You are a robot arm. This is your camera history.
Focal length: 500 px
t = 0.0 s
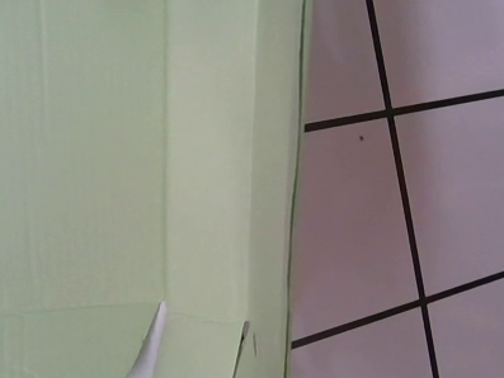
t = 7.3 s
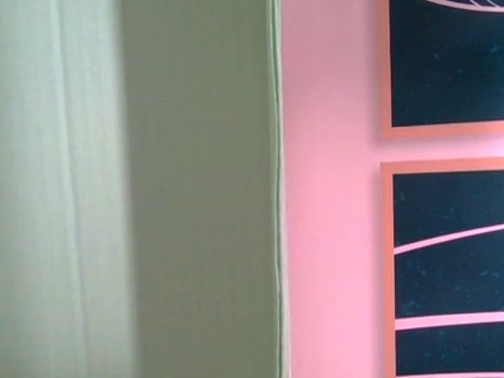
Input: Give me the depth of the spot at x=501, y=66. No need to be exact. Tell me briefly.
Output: Approximately 44 cm.
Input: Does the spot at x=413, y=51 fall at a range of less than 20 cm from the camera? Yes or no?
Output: No.
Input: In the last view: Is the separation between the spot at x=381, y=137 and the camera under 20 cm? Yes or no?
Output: No.
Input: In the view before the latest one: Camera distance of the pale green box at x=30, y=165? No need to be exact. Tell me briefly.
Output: 20 cm, roughly.
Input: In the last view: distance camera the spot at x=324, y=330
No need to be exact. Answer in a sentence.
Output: It's 48 cm away.
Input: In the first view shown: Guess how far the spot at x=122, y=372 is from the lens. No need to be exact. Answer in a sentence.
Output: It's about 21 cm away.
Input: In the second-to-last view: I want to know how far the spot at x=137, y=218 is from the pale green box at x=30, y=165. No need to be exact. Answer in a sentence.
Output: I get 5 cm.
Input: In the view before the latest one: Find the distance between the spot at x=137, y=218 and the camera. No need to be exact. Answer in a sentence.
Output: I'd estimate 21 cm.
